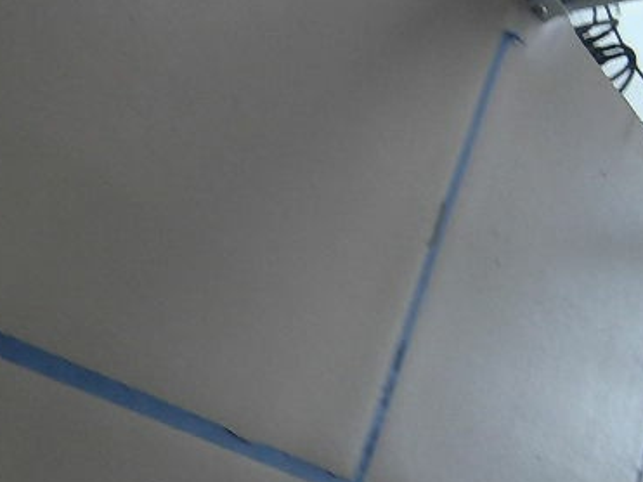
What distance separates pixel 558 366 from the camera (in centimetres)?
65.4

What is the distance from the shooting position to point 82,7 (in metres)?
0.347

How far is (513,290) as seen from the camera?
1.979 feet

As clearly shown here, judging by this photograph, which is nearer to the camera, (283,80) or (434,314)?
(283,80)

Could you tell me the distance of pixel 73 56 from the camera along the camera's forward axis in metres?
0.345

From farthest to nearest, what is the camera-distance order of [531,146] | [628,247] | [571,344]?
1. [628,247]
2. [571,344]
3. [531,146]

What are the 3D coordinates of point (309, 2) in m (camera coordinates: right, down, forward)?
(-0.007, -0.133, 0.445)

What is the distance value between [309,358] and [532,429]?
0.836ft

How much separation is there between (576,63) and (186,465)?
0.457m

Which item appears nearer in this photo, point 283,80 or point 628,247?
point 283,80

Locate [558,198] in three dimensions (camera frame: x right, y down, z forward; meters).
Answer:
(0.187, -0.034, 0.648)

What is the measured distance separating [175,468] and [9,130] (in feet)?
0.585

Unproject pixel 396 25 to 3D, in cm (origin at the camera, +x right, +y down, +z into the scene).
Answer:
(4.6, -13.4, 49.9)

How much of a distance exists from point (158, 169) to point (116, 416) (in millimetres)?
116

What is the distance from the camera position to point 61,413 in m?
0.346

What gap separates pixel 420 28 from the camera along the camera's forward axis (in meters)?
0.516

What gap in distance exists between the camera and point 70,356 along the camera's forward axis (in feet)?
1.142

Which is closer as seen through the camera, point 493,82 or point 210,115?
point 210,115

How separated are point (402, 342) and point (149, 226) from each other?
0.202 m

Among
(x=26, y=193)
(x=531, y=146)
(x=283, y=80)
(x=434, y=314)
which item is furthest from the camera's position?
(x=531, y=146)

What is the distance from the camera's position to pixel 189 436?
15.57 inches

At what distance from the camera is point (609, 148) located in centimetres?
70.6

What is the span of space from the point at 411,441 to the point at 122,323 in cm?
23.3
